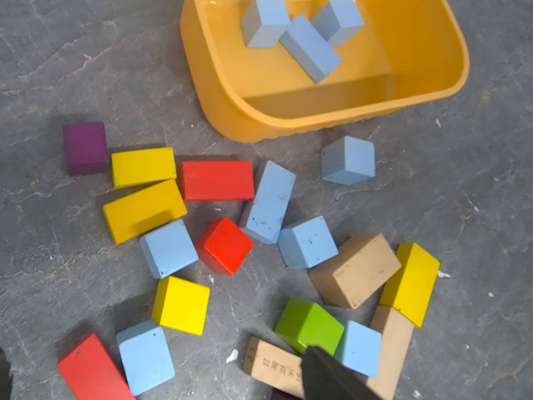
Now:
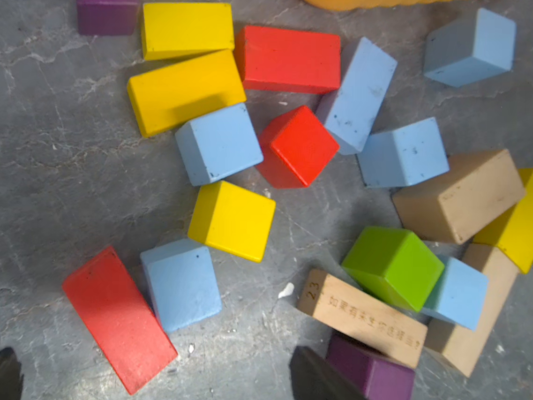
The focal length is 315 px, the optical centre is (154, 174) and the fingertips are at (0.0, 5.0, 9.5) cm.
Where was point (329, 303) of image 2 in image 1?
[262, 364]
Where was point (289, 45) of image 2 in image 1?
[215, 171]
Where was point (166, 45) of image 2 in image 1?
[128, 181]
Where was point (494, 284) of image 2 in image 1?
[395, 338]
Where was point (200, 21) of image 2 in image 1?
[151, 161]
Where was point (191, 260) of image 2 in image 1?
[150, 338]
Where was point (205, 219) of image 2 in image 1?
[160, 305]
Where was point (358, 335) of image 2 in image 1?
[289, 389]
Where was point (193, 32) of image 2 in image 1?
[147, 169]
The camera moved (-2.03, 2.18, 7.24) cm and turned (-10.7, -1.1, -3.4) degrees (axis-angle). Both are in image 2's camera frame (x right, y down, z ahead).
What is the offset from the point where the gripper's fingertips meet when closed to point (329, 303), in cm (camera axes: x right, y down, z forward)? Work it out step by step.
In image 1: (262, 364)
Lens distortion: small
Corrected for the turn = (262, 364) rotated by (10.7, 1.1, 3.4) degrees = (250, 298)
Parallax in x = 250 - 329 = -79 px
Pixels from centre = 250 - 154 = 96 px
Depth = (focal length * move right - pixels from centre * move ahead) / parallax = (315 * (-2.03) - 96 * 7.24) / (-79) = (-639.45 - 695.04) / (-79) = -1334.49 / (-79) = 16.9 cm
Right of the camera ~ 9.4 cm
Down from the camera ~ 6.4 cm
From the fingertips = (right, down, depth) - fingertips = (9.4, 6.4, 16.9) - (0.0, 5.0, 9.5) = (9.4, 1.4, 7.4) cm
Would closing now pinch that exact spot? no
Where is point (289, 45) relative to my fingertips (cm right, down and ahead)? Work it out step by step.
In image 1: (215, 171)
Lens distortion: small, but non-square pixels can throw off triangulation
Depth ~ 17.7 cm
Right of the camera ~ 7.6 cm
Down from the camera ~ -6.8 cm
From the fingertips = (right, down, depth) - fingertips = (7.6, -6.8, 17.7) - (0.0, 5.0, 9.5) = (7.6, -11.8, 8.2) cm
Would closing now pinch that exact spot? no
